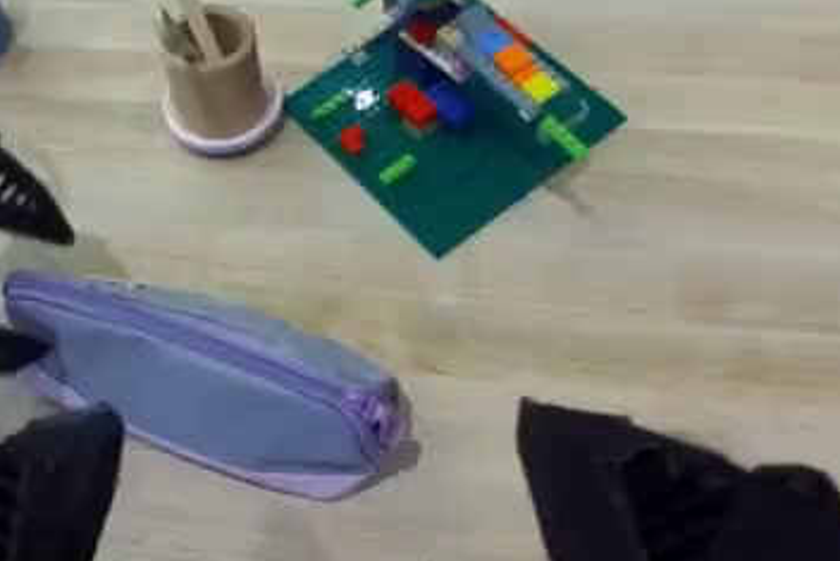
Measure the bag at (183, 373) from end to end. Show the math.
Real size ≈ 21.0 cm
Edge pixels: (8, 315), (400, 446)
Apparent size = √((400 - 8)² + (446 - 315)²) = 413 px
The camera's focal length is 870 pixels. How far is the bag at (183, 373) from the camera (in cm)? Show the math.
Distance from the camera = focal length × real size / apparent size = 870 × 21.0 / 413 = 44.2 cm
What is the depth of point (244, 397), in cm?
41.2
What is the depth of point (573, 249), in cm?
52.2
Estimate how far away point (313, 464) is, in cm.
44.0
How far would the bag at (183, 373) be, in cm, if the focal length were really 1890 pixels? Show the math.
Distance from the camera = focal length × real size / apparent size = 1890 × 21.0 / 413 = 96.1 cm
